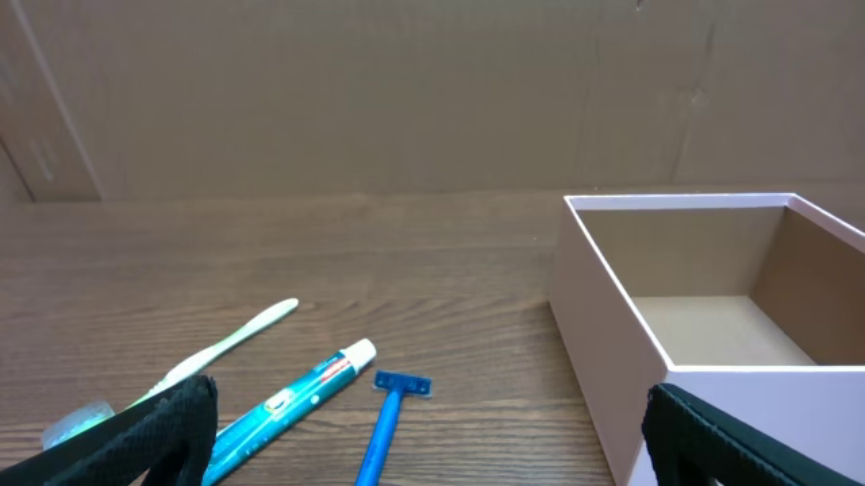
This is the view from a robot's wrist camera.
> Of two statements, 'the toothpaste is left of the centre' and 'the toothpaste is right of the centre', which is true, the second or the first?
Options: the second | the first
the first
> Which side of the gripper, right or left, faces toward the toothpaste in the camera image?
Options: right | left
left
